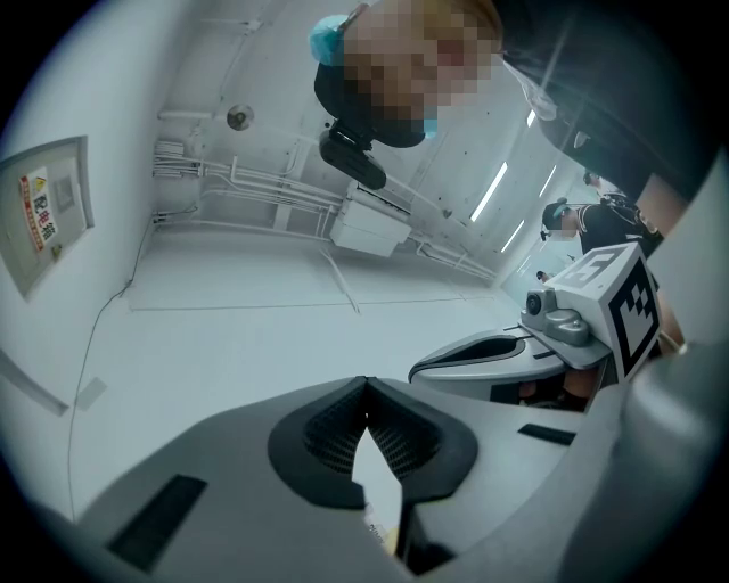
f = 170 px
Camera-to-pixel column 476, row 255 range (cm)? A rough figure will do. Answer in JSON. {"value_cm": 464}
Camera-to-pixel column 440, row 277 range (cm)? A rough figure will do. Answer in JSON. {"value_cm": 336}
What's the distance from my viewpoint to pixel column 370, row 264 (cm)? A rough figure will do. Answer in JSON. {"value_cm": 236}
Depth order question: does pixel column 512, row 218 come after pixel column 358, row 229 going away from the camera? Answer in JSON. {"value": true}
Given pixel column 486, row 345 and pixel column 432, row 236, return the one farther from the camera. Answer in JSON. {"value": "pixel column 432, row 236"}
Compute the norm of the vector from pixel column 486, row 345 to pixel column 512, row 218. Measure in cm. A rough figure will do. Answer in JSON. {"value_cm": 687}
